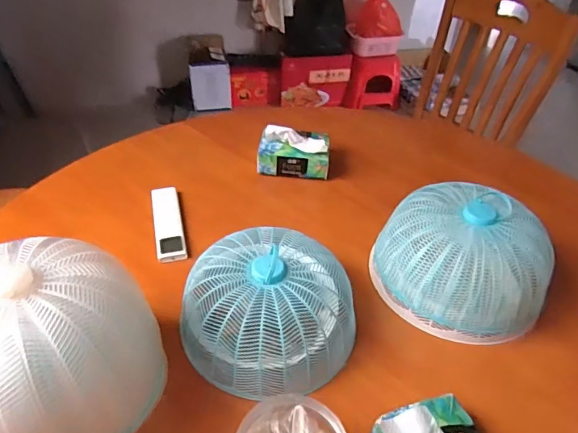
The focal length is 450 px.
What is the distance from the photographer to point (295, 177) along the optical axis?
0.874 metres

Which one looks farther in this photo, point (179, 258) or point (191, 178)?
point (191, 178)

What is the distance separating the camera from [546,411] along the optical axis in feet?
1.842

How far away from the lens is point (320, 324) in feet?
1.804

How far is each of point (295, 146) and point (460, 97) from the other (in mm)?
875

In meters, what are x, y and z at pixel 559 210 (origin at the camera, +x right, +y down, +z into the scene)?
(0.465, -0.011, 0.800)

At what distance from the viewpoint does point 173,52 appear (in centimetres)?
242.0

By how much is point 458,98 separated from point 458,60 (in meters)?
0.119

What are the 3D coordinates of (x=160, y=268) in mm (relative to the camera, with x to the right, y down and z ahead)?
(-198, 80, 690)

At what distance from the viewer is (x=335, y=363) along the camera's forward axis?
1.853 ft

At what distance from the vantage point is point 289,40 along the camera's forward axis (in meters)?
2.365

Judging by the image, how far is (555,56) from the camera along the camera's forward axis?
3.988 feet

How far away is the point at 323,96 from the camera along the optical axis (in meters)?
2.516

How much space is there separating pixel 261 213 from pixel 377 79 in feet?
6.073

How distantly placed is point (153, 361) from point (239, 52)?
2290 mm

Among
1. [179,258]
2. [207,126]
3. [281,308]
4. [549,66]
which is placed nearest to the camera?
[281,308]

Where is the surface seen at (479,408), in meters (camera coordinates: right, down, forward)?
(0.235, 0.239, 0.567)

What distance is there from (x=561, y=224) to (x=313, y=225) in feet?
1.386

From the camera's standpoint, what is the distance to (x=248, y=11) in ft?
7.799

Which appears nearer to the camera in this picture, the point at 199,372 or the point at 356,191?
the point at 199,372

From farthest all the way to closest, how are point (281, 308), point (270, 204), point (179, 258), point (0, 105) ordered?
point (0, 105) → point (270, 204) → point (179, 258) → point (281, 308)

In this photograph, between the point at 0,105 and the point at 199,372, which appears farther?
the point at 0,105

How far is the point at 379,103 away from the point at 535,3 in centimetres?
123.3
